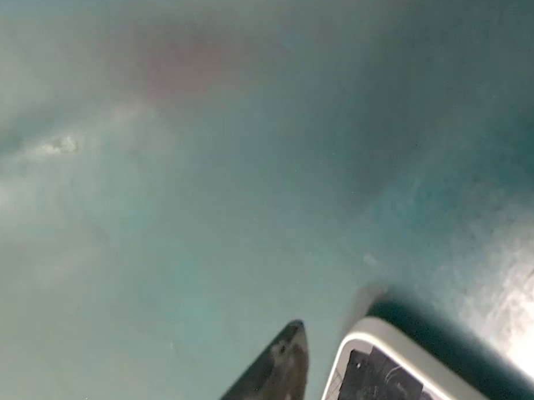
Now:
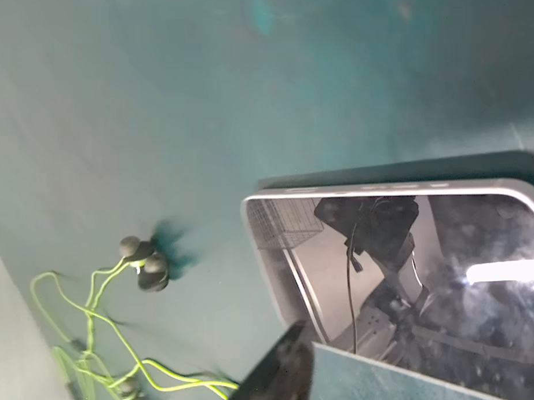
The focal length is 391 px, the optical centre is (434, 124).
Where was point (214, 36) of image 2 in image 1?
out of view
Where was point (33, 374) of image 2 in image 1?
out of view
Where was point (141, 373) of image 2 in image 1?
out of view
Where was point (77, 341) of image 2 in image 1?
out of view
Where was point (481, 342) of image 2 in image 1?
out of view
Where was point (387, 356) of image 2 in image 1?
out of view
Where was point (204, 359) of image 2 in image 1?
out of view
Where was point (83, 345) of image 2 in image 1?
out of view
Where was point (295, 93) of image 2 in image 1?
out of view
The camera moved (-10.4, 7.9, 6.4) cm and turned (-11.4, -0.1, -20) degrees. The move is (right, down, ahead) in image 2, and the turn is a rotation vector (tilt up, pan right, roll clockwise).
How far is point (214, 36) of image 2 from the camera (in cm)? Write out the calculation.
Match in image 1: out of view, so can't triangulate
Depth ≈ 17.5 cm
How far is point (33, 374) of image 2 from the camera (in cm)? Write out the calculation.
Match in image 1: out of view, so can't triangulate
Depth ≈ 56.3 cm
